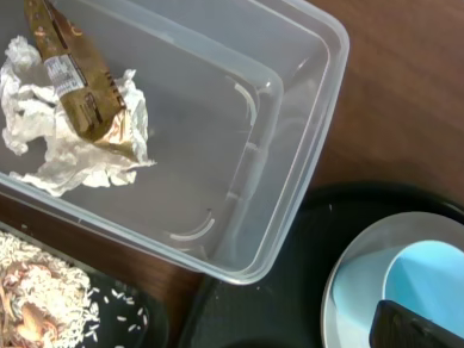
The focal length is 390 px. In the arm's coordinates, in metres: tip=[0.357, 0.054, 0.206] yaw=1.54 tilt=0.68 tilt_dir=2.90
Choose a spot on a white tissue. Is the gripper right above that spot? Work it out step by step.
White tissue: pixel (81, 163)
Spot straight below the gripper: (139, 285)
Offset right in the picture ≈ -0.045 m
Offset up in the picture ≈ 0.082 m
Picture right, in the arm's axes = (cos(yaw), sin(yaw)) = (cos(1.54), sin(1.54)) = (0.031, 1.000)
Picture up, in the arm's axes = (-sin(yaw), cos(yaw)) = (-1.000, 0.031)
Move = offset right · picture right + offset up · picture up = -0.045 · (0.031, 1.000) + 0.082 · (-1.000, 0.031) = (-0.083, -0.042) m
Goal = tip + move = (0.357, 0.054) + (-0.083, -0.042) = (0.274, 0.012) m
Length of the move = √((-0.083)² + (-0.042)²) = 0.093 m
Lined up (within 0.02 m)? 0.093 ≥ 0.02, so no
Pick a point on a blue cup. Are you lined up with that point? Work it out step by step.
Blue cup: pixel (422, 274)
Spot straight below the gripper: (139, 285)
Offset right in the picture ≈ 0.204 m
Offset up in the picture ≈ 0.009 m
Picture right, in the arm's axes = (cos(yaw), sin(yaw)) = (cos(1.54), sin(1.54)) = (0.031, 1.000)
Picture up, in the arm's axes = (-sin(yaw), cos(yaw)) = (-1.000, 0.031)
Move = offset right · picture right + offset up · picture up = 0.204 · (0.031, 1.000) + 0.009 · (-1.000, 0.031) = (-0.003, 0.204) m
Goal = tip + move = (0.357, 0.054) + (-0.003, 0.204) = (0.354, 0.258) m
Length of the move = √((-0.003)² + 0.204²) = 0.204 m
Lined up (within 0.02 m)? 0.204 ≥ 0.02, so no
